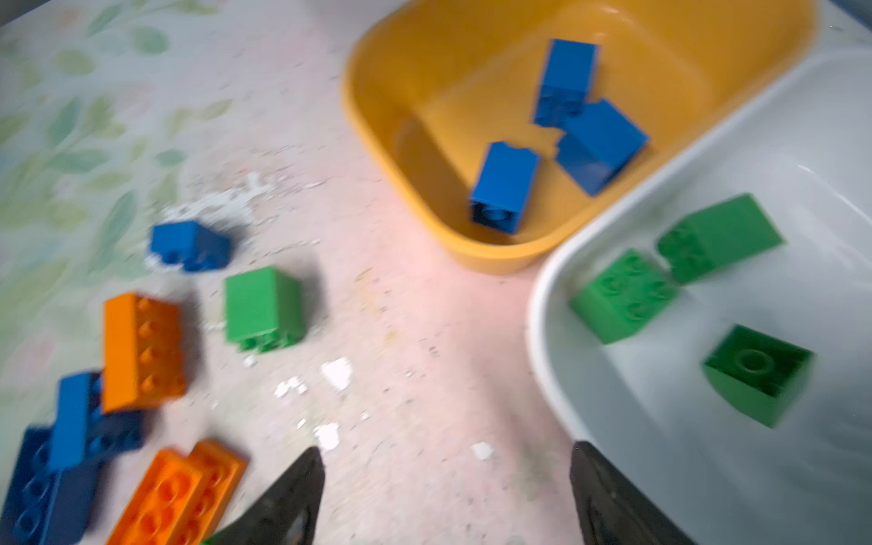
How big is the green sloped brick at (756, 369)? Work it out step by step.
Real size ≈ 3.9 cm
Endpoints: (731, 404), (779, 340)
Size in the image = √((779 - 731)² + (404 - 340)²) = 80 px
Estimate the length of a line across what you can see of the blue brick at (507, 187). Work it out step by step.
Real size ≈ 3.2 cm
Endpoints: (478, 178), (529, 195)
Size in the image = √((529 - 478)² + (195 - 178)²) = 54 px
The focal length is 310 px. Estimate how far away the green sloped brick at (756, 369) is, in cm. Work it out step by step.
Depth = focal length · real size / size in the image = 310 · 3.9 / 80 = 15.1 cm
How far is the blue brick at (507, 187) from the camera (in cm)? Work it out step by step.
Depth = focal length · real size / size in the image = 310 · 3.2 / 54 = 18.4 cm
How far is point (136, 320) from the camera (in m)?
0.19
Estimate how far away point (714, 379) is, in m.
0.17
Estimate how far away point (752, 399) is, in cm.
15.5
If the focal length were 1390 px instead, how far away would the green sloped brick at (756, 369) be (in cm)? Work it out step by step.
Depth = focal length · real size / size in the image = 1390 · 3.9 / 80 = 67.8 cm
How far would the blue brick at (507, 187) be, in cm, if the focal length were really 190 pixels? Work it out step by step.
Depth = focal length · real size / size in the image = 190 · 3.2 / 54 = 11.3 cm
